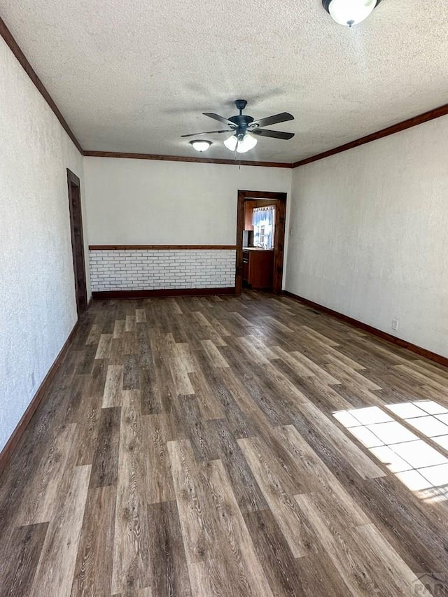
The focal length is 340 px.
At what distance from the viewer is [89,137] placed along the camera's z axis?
497cm

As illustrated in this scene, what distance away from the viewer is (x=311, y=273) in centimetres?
634

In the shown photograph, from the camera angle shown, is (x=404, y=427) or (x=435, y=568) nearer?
(x=435, y=568)

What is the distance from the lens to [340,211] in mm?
5359

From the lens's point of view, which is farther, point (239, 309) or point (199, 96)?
point (239, 309)

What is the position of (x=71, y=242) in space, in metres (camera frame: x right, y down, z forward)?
(-2.06, -0.76, 4.54)

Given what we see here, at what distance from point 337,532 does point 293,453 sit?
584 mm

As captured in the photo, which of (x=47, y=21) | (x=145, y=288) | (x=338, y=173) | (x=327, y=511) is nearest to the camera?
(x=327, y=511)

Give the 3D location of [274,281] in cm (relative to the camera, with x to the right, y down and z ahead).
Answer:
(112, -38, 752)

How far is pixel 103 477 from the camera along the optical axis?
6.36 ft

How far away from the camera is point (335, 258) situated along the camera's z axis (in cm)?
553

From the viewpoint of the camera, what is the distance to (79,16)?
6.88ft

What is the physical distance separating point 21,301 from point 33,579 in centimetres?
163

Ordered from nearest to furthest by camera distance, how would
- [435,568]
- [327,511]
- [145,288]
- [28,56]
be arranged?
[435,568], [327,511], [28,56], [145,288]

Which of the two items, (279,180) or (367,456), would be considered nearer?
(367,456)

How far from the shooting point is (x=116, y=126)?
4402 mm

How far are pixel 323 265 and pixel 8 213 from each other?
4.86 metres

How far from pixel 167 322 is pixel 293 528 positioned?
3.65 m

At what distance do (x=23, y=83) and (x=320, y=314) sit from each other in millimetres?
4874

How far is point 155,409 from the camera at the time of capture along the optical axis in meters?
2.68

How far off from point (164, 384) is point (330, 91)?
125 inches

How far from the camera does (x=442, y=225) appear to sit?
3.60 meters

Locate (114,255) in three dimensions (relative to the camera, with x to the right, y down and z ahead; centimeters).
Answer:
(-211, -84, 646)
